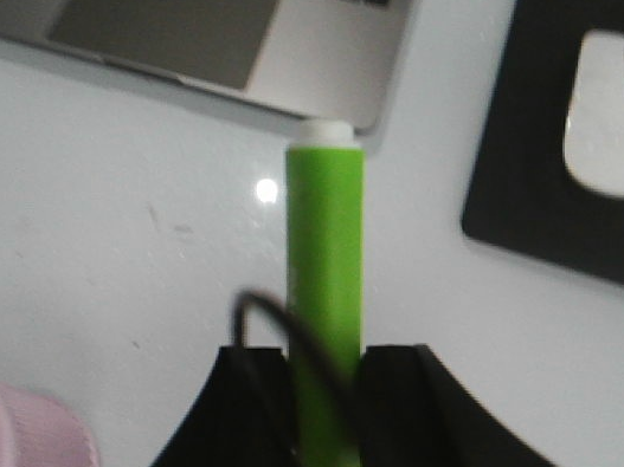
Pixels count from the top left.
### Is the green pen @ (x=325, y=320) further back in the scene than the spot at pixel (x=30, y=64)? Reply YES or NO.
NO

### Compared with the spot at pixel (x=481, y=412), is the spot at pixel (x=118, y=112) farther from the camera? Reply YES or NO.
YES

### From the camera, how far is the spot at pixel (x=349, y=98)?
0.37 metres

### What's the distance from my viewpoint to the spot at pixel (x=391, y=427)?
0.09 metres

### Need depth of the spot at pixel (x=563, y=442) from the camera.
0.29 metres

### From where this photo was taken, how far away is the spot at pixel (x=332, y=187)?
0.10 metres

### Please estimate how far the green pen @ (x=325, y=320) lies from the spot at pixel (x=349, y=98).
0.28 metres

